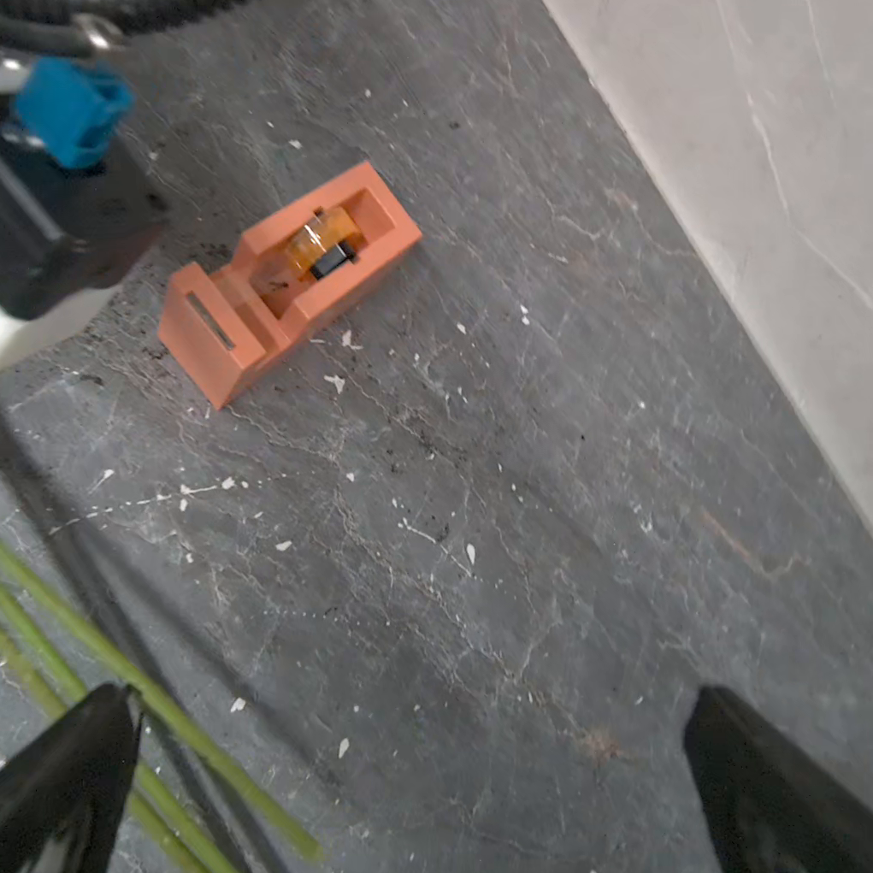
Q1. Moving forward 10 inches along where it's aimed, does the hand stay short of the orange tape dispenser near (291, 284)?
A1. No

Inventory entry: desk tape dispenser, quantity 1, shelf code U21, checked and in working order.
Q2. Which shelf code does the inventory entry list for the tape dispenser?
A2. Shelf code U21

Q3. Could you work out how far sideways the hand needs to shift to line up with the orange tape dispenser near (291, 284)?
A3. Laterally, the orange tape dispenser near (291, 284) lies away from the gripper tips by 2.3 inches to the left.

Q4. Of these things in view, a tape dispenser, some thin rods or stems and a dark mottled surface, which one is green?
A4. Stems

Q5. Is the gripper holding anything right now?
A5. No, nothing between its fingers

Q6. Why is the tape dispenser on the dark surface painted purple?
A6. The tape dispenser isn't purple; it's orange.

